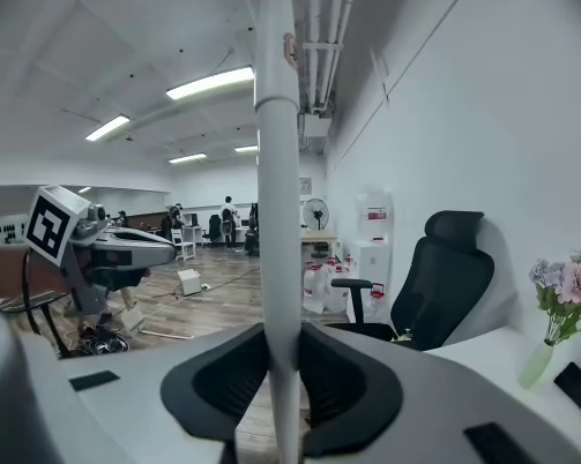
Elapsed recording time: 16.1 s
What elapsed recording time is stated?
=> 16.1 s
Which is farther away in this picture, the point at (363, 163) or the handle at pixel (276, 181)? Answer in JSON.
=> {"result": "point at (363, 163)"}
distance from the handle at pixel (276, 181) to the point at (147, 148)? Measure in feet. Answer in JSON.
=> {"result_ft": 22.7}
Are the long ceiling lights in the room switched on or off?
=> The ceiling lights are switched on.
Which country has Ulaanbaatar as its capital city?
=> Ulaanbaatar is the capital city of Mongolia.
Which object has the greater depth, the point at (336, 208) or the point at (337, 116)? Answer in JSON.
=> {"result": "point at (336, 208)"}
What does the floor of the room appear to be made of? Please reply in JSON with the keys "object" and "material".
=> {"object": "floor", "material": "wood or wood-effect planks"}
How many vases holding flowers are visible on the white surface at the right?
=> There is one vase holding flowers.
